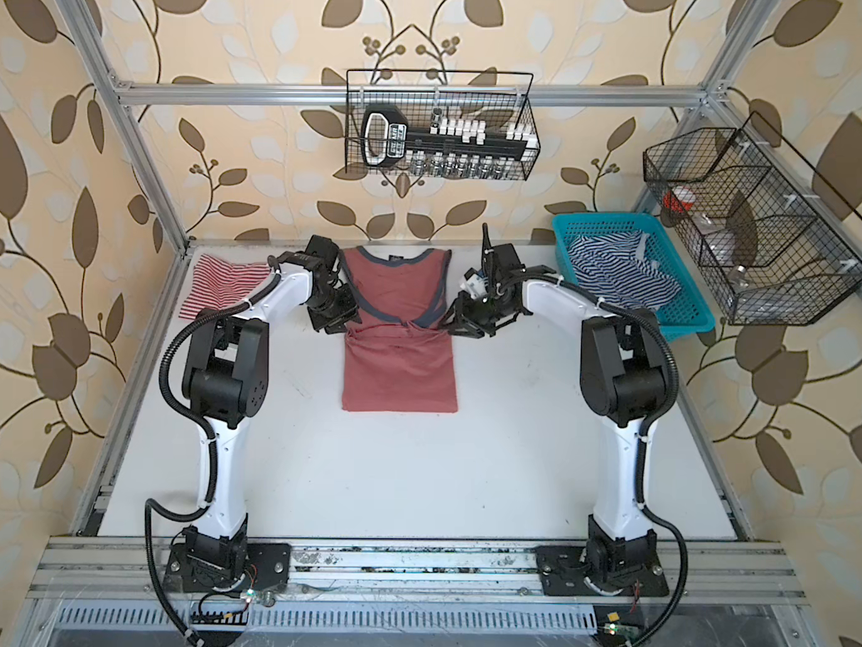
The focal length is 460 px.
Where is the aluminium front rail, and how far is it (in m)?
(115, 570), 0.770 m
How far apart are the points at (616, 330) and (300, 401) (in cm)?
61.1
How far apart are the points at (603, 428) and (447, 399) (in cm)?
35.9
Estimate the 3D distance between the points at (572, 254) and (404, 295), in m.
0.43
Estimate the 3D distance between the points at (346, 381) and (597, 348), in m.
0.52
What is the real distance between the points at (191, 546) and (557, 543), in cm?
59.4
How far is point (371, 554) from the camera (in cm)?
78.3
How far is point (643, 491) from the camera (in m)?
0.62
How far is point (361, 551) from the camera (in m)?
0.79
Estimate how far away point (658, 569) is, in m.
0.75
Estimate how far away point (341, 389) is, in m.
0.95
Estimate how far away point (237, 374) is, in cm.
56.8
